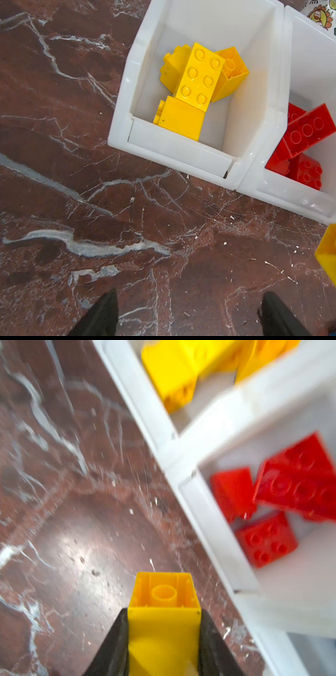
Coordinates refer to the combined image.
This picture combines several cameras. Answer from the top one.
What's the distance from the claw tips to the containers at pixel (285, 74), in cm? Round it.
~20 centimeters
